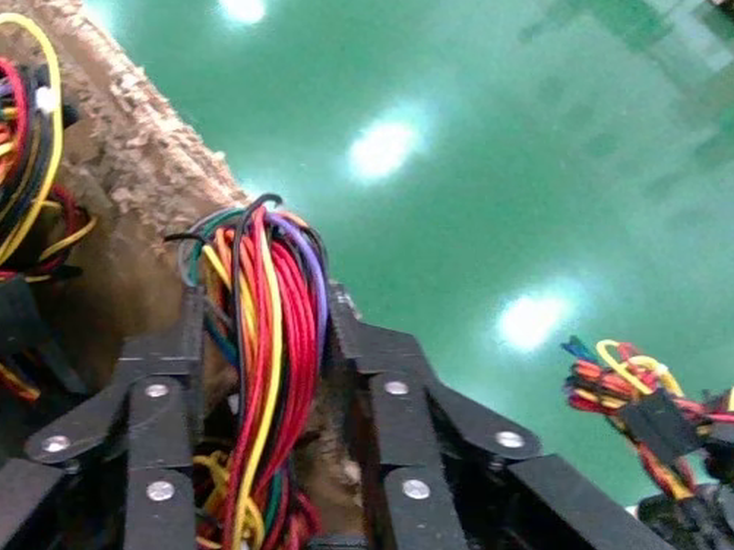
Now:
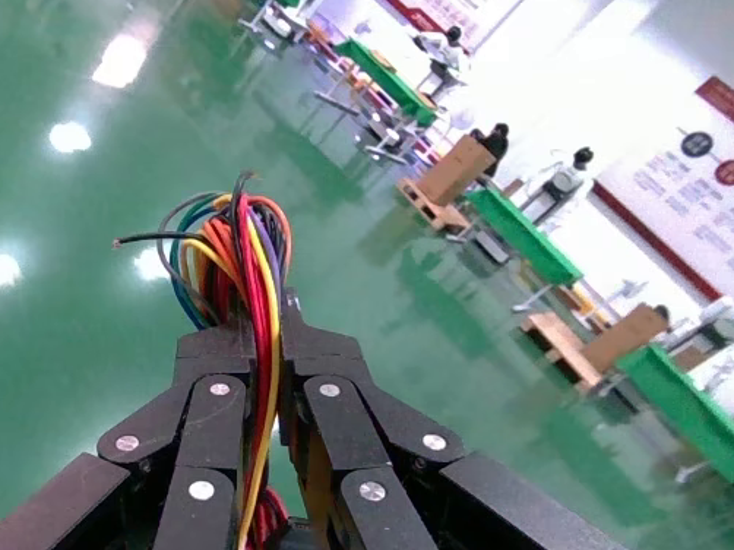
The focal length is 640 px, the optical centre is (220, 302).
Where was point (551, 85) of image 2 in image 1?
out of view
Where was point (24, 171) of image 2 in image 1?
out of view
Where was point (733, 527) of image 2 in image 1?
out of view
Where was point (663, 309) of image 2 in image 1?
out of view
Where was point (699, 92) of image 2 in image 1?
out of view
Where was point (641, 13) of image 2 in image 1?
out of view
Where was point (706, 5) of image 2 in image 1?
out of view
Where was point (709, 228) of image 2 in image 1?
out of view
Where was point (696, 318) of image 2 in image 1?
out of view
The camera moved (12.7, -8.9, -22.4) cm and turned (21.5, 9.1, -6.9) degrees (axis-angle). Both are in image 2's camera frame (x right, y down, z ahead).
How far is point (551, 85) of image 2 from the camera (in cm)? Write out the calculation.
Same point in image 1: out of view, so can't triangulate
Depth by eye ≈ 611.8 cm
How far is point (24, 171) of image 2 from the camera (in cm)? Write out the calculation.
Same point in image 1: out of view, so can't triangulate
Depth by eye ≈ 243.3 cm
